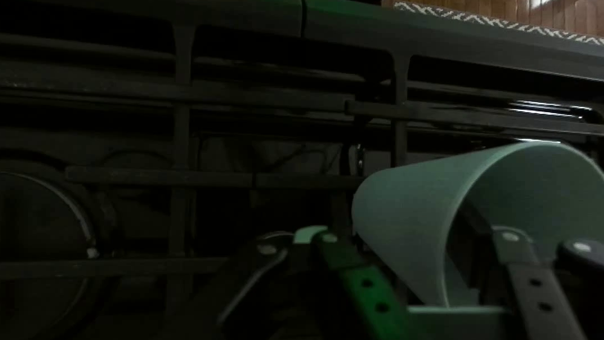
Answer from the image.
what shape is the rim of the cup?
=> round, like a circle
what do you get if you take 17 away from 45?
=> 45 minus 17 is 28.
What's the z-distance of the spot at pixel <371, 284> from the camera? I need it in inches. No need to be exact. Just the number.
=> 4
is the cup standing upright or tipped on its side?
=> the cup is tipped over on its side.
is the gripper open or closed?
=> it's open, with the fingers apart
